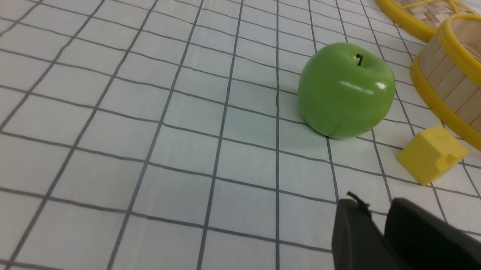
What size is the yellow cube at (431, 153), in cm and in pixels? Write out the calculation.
Real span ≈ 4.8 cm
Edges: (410, 174), (452, 135)
Apparent span = √((452 - 410)² + (174 - 135)²) = 57 px
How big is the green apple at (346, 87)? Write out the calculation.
Real span ≈ 7.9 cm
Edges: (323, 134), (365, 50)
Apparent span = √((365 - 323)² + (134 - 50)²) = 94 px
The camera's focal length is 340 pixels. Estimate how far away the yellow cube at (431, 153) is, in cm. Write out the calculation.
Distance = focal length · real span / apparent span = 340 · 4.8 / 57 = 28.6 cm
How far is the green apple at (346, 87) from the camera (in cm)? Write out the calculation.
Distance = focal length · real span / apparent span = 340 · 7.9 / 94 = 28.6 cm
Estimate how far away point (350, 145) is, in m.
0.310
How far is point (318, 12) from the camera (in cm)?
48.3
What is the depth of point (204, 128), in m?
0.276
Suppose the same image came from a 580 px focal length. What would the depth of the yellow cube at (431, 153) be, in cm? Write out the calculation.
Distance = focal length · real span / apparent span = 580 · 4.8 / 57 = 48.8 cm
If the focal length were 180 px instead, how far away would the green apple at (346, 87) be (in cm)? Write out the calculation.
Distance = focal length · real span / apparent span = 180 · 7.9 / 94 = 15.1 cm
